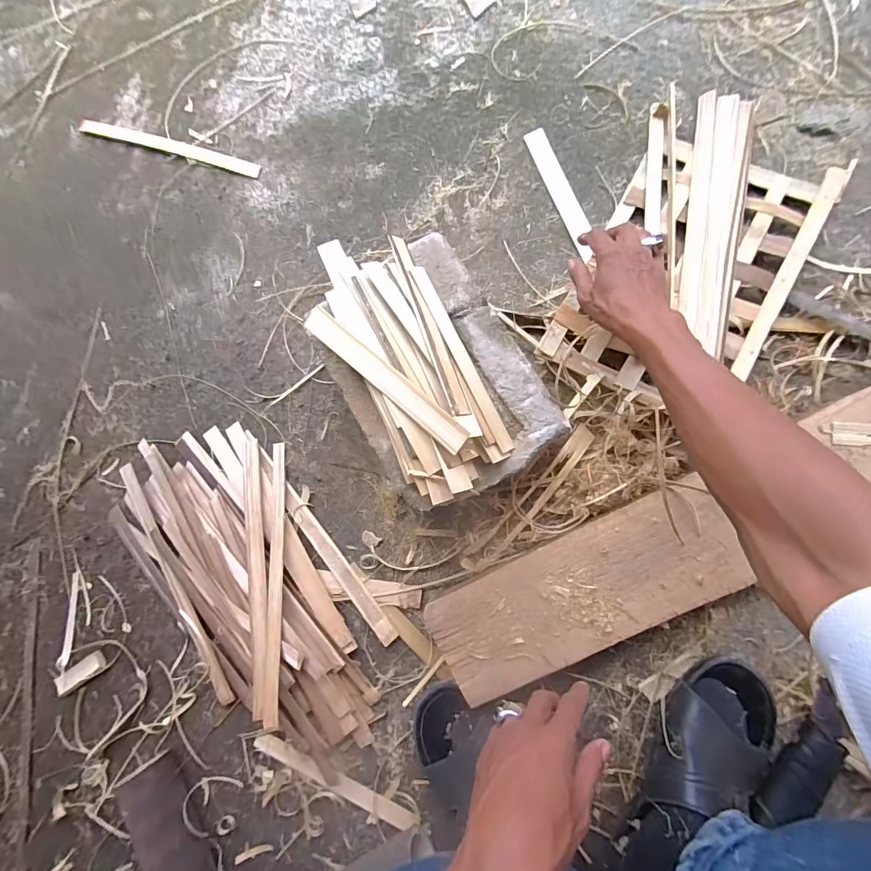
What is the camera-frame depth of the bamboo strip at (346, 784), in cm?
51.7
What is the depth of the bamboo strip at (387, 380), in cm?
43.3
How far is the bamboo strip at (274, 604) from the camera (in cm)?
53.2
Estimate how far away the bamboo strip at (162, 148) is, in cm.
66.7
